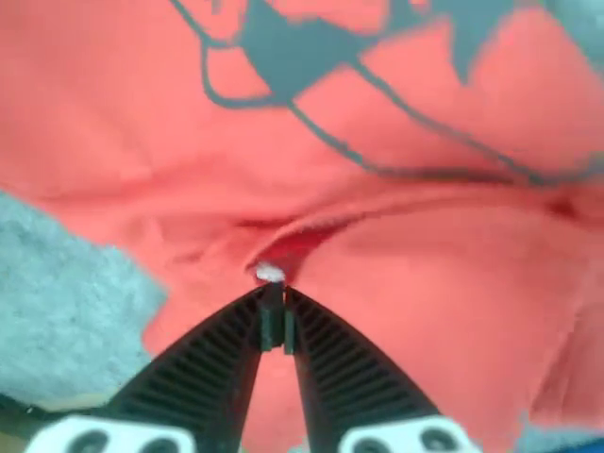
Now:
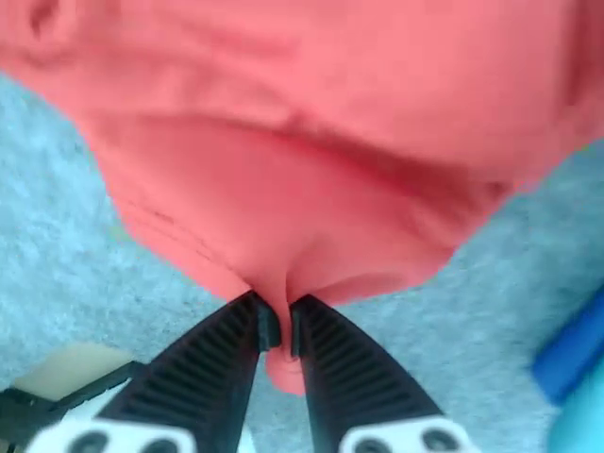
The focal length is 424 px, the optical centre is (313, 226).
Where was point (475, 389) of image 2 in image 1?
out of view
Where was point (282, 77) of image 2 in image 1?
hidden
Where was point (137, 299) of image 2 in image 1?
hidden
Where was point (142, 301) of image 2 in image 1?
hidden
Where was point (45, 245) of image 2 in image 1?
[82, 328]
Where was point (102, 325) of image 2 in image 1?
[112, 384]
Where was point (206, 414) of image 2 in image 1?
on the gripper
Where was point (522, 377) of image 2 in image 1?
out of view
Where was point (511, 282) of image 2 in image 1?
hidden
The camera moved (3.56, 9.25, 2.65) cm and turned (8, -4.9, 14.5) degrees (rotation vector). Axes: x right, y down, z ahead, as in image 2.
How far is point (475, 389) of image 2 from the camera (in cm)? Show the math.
Same point in image 1: out of view, so can't triangulate
Estimated depth ≈ 19.8 cm
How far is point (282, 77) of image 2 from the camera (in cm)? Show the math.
Same point in image 1: hidden, so can't triangulate
Estimated depth ≈ 12.7 cm
